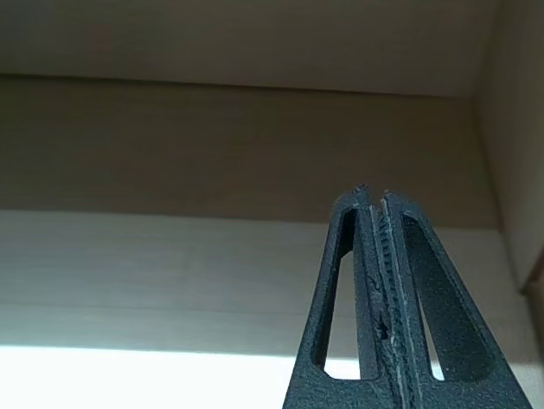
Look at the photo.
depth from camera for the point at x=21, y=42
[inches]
48.0 in

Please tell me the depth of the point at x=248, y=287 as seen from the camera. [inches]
35.4 in

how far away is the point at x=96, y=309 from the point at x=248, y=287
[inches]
9.2 in

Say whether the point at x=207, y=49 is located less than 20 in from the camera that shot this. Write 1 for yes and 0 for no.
0

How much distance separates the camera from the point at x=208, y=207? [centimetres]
101.3 cm

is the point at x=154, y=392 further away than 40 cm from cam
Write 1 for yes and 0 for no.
1

